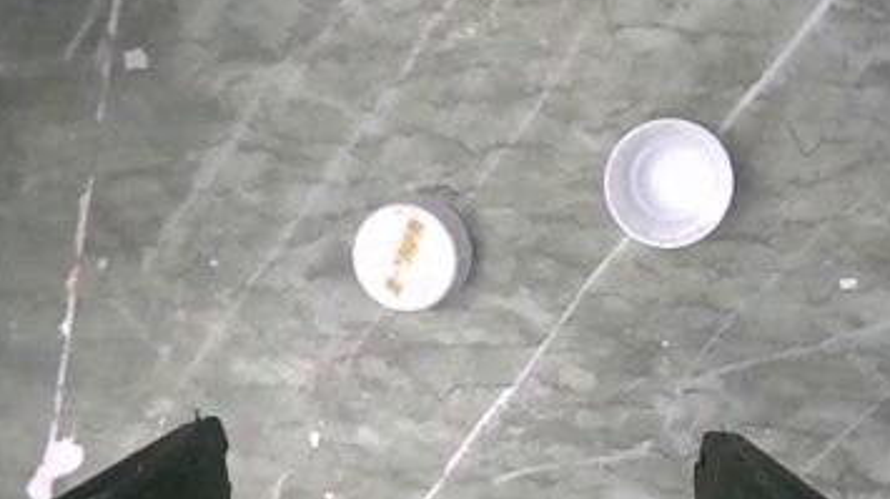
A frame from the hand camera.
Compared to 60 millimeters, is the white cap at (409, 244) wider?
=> nope
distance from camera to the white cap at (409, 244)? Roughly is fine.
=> 285 millimeters
